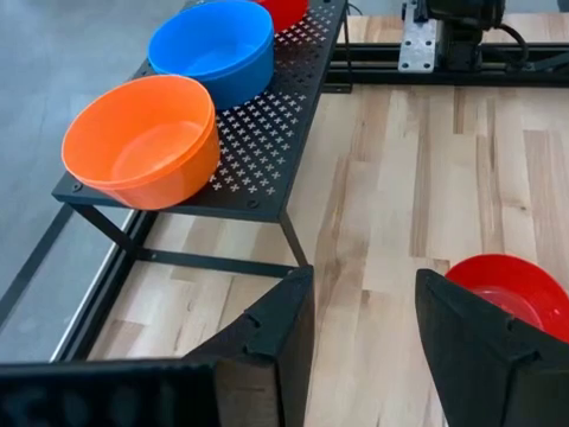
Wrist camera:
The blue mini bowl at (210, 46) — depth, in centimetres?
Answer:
Approximately 40.3 cm.
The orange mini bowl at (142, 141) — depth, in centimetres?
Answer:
Approximately 34.4 cm.
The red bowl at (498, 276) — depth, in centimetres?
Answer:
Approximately 36.7 cm.
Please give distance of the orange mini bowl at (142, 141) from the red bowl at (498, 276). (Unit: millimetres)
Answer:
Approximately 354 mm.
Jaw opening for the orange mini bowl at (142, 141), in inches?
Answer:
Approximately 4.5 in.
